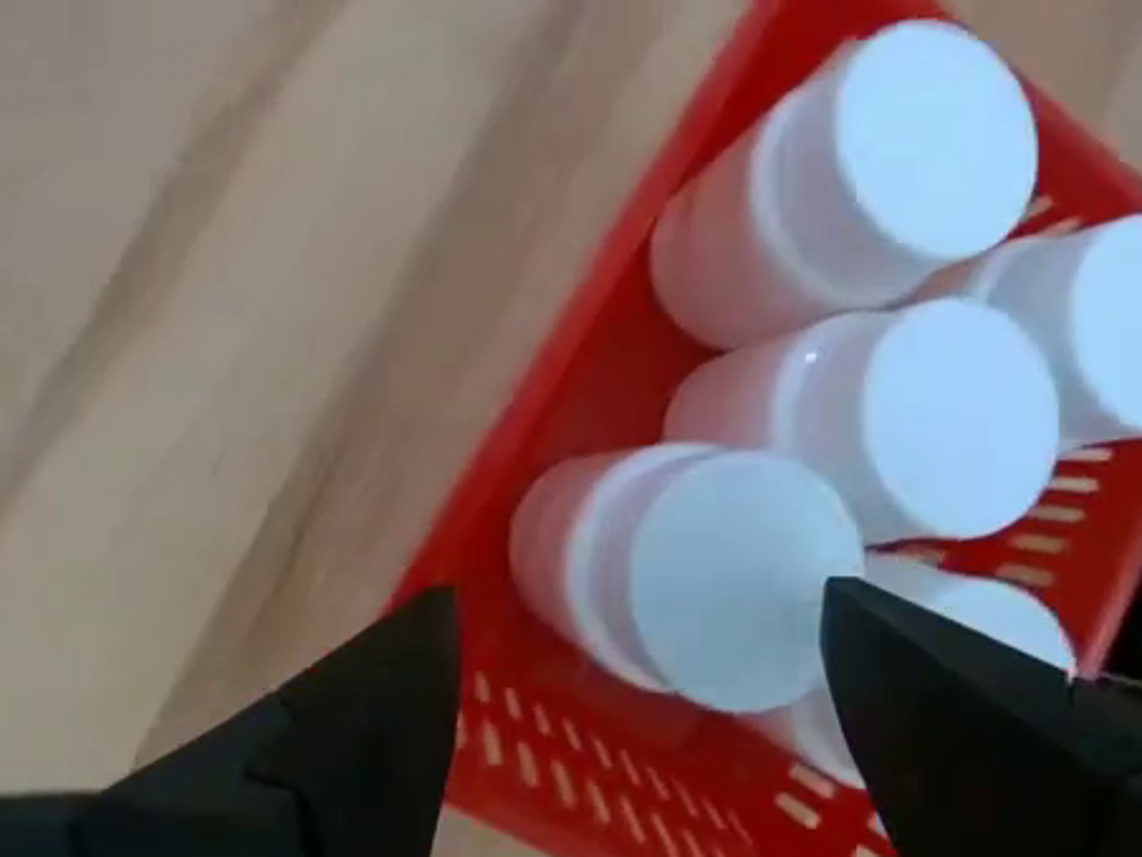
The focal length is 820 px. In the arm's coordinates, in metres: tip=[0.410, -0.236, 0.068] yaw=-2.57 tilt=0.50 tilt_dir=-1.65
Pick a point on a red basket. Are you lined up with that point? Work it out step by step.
Red basket: at (622, 779)
Spot straight below the gripper: (630, 604)
Error right in the picture ≈ 0.017 m
Error up in the picture ≈ -0.040 m
Picture right, in the arm's axes = (cos(yaw), sin(yaw)) = (cos(-2.57), sin(-2.57)) = (-0.841, -0.541)
Picture up, in the arm's axes = (-sin(yaw), cos(yaw)) = (0.541, -0.841)
Move = error right · picture right + error up · picture up = 0.017 · (-0.841, -0.541) + (-0.040) · (0.541, -0.841) = (-0.036, 0.024) m
Target = tip + move = (0.410, -0.236) + (-0.036, 0.024) = (0.374, -0.212) m
Length of the move = √((-0.036)² + 0.024²) = 0.043 m
Lined up (within 0.02 m)? 0.043 ≥ 0.02, so no
